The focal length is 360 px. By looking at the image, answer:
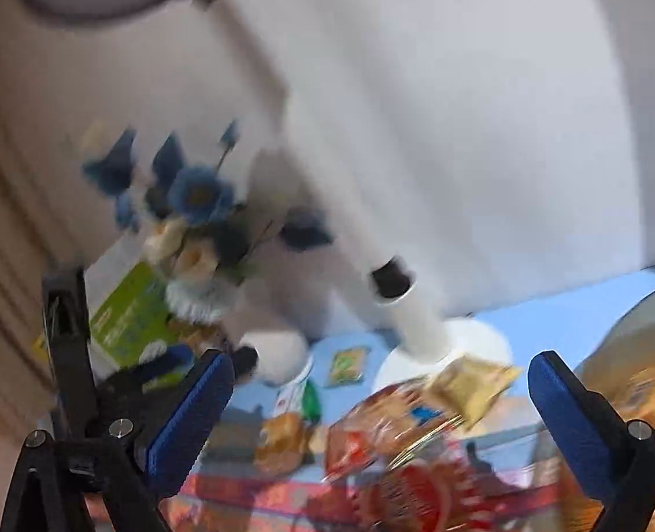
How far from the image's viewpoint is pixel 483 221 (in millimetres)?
324

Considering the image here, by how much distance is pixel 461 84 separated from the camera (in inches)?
9.89

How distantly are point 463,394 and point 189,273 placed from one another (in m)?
0.302

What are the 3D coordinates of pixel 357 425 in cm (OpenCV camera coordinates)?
(2.5, 15.4, 32.2)

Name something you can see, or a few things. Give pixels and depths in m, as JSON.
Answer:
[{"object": "beige packet", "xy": [473, 384], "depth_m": 0.278}]

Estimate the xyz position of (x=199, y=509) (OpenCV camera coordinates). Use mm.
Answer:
(-183, 320, 374)

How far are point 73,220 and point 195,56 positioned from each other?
20.76 inches

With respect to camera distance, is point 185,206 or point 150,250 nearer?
point 185,206

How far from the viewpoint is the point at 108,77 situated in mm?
361

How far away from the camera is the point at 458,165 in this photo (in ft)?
0.979

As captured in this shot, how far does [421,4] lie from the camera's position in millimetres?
220

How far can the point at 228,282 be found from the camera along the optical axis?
399 millimetres

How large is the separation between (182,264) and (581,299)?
441 millimetres

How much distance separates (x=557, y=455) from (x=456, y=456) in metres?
0.083

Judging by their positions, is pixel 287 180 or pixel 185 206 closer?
pixel 185 206

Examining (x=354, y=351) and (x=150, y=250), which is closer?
(x=150, y=250)

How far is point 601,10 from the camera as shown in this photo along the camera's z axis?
157 millimetres

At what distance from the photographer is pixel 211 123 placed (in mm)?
361
